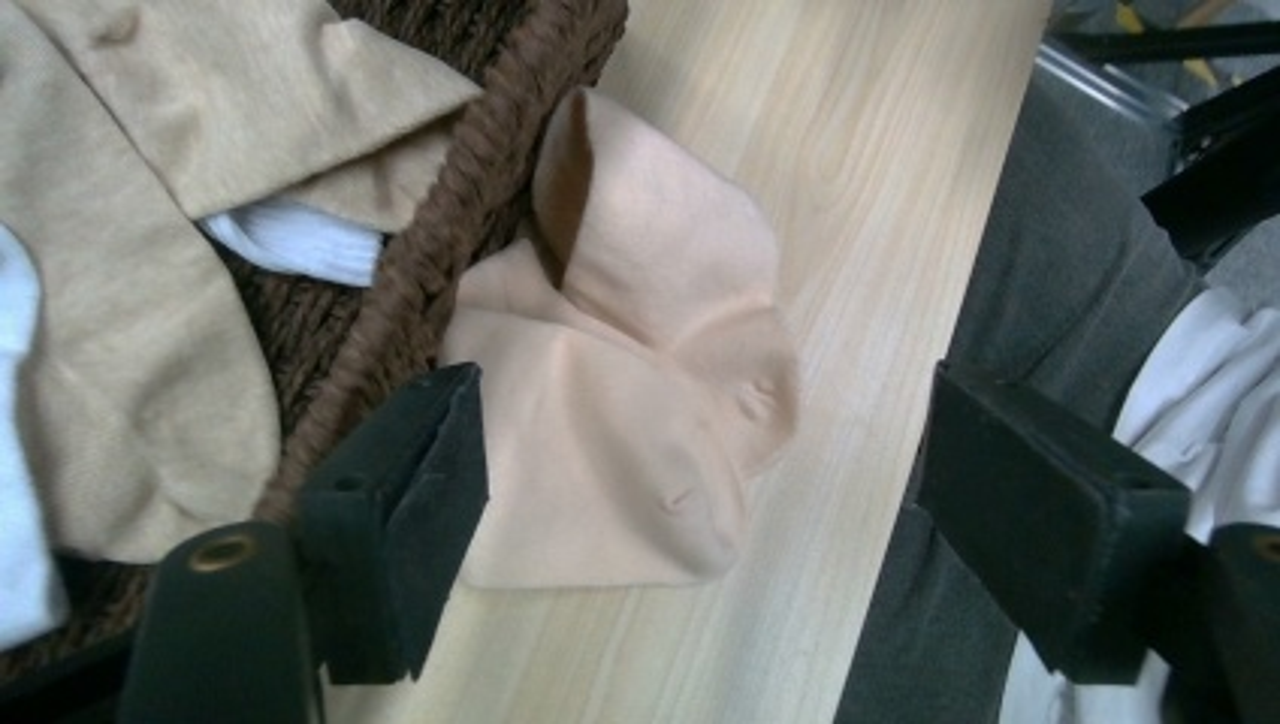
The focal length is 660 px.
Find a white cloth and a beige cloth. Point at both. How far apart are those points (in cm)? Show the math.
White cloth: at (294, 239), depth ≈ 18.7 cm
Beige cloth: at (638, 360), depth ≈ 22.6 cm
Offset across the image ≈ 10.5 cm
Depth offset = 22.6 - 18.7 = 3.9 cm
Total distance = sqrt(offset across the image^2 + depth offset^2) = sqrt(10.5^2 + 3.9^2) = 11.2 cm
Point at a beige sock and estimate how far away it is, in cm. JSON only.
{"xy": [149, 414], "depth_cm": 17.6}
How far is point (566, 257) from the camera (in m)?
0.208
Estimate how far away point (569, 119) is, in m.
0.188
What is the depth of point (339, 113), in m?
0.178
